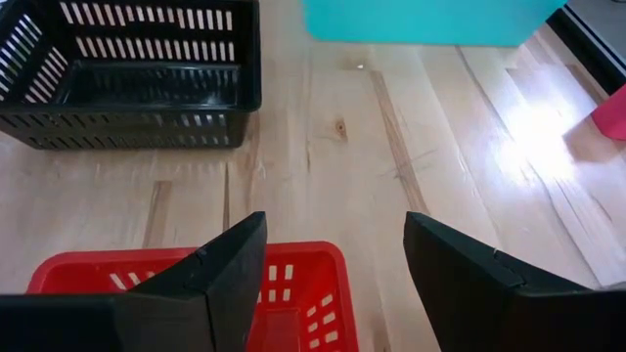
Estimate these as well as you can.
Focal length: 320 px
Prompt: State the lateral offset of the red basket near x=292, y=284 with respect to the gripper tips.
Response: 1.9 centimeters left

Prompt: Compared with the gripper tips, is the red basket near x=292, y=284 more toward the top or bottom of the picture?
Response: bottom

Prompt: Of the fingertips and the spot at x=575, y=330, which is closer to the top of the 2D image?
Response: the fingertips

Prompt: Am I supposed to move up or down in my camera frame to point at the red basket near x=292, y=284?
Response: down

